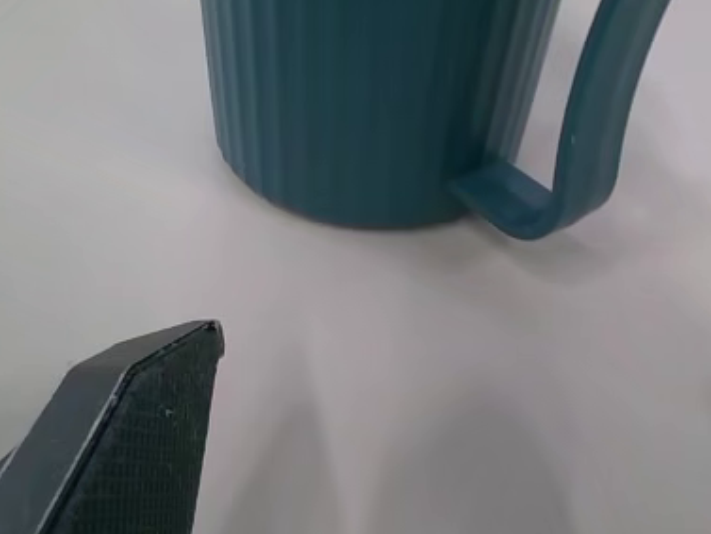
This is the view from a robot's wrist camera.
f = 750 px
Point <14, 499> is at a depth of 6.1 cm.
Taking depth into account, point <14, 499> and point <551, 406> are 9.9 cm apart.
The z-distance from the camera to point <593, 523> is 11.9 cm.
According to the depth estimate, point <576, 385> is 14.0 cm from the camera.
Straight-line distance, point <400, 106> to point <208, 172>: 5.8 cm.
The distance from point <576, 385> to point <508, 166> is 5.4 cm.
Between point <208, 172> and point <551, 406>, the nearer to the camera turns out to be point <551, 406>.
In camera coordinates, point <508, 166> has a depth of 16.8 cm.
